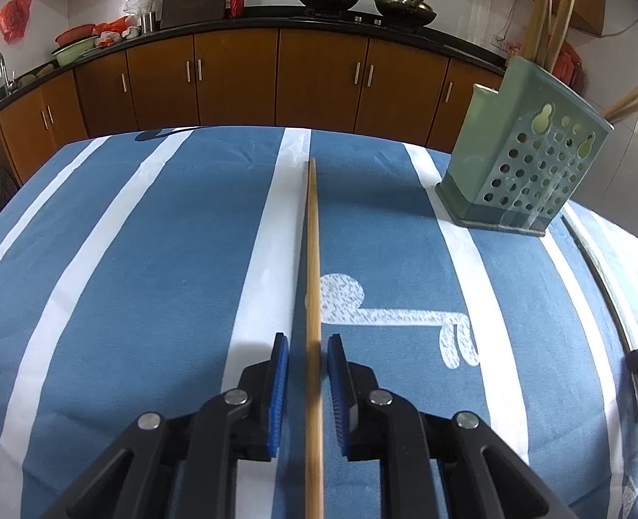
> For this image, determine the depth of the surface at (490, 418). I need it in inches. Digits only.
4.3
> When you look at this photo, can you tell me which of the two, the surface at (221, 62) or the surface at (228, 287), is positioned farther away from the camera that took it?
surface at (221, 62)
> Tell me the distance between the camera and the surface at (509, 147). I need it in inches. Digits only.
6.1
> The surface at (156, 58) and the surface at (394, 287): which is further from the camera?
surface at (156, 58)
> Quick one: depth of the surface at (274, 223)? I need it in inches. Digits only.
7.3
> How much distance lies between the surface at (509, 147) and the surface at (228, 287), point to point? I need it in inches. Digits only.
8.0
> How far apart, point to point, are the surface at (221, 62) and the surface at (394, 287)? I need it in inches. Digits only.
51.3
